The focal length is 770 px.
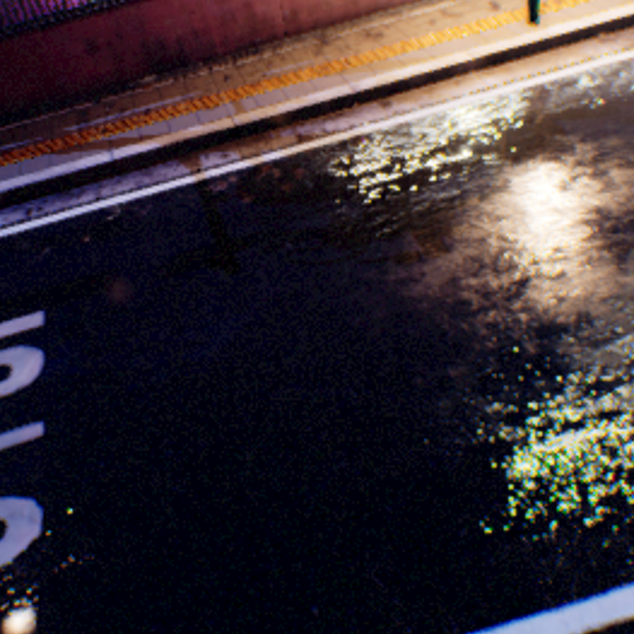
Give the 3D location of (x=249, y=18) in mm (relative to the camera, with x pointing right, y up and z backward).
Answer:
(-872, 3853, -9408)

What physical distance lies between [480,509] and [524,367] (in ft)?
3.70

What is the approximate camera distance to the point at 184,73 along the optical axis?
9.45 metres

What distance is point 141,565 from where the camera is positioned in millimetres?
4650

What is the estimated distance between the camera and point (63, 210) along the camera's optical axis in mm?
7748

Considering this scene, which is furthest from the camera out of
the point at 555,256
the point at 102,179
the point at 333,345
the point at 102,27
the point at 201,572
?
the point at 102,27

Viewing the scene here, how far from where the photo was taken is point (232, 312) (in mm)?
6195

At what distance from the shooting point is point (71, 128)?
28.7 feet

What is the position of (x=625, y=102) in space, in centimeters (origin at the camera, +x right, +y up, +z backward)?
(295, 214, -774)

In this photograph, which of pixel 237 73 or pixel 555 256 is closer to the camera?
pixel 555 256

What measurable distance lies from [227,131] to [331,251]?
2.42m

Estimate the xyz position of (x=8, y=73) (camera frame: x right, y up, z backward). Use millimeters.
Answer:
(-3882, 3053, -8916)

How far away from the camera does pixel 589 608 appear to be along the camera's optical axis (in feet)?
13.9

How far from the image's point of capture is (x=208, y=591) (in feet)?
14.7

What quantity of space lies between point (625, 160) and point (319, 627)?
4.82 m

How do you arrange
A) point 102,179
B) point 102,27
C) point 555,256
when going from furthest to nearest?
point 102,27
point 102,179
point 555,256

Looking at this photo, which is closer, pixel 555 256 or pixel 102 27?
pixel 555 256

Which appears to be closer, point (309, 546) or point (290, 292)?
point (309, 546)

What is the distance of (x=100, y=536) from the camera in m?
4.82

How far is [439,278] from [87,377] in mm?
2808

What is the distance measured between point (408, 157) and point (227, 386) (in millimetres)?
3215

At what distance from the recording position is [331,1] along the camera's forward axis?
9.60 m

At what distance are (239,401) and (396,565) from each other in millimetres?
1553
